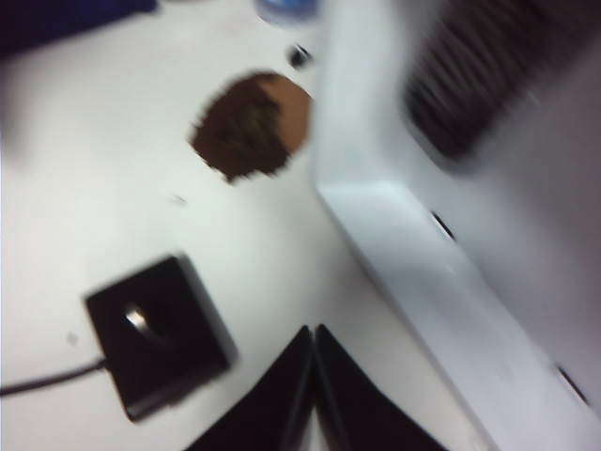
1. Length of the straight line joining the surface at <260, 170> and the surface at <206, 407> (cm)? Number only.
14.4
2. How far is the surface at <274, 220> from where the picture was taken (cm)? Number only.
26.3
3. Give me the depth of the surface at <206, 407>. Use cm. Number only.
21.7
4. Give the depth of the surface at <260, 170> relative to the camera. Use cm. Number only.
27.9
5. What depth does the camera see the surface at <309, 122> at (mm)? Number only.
299
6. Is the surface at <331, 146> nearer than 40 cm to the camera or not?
Yes
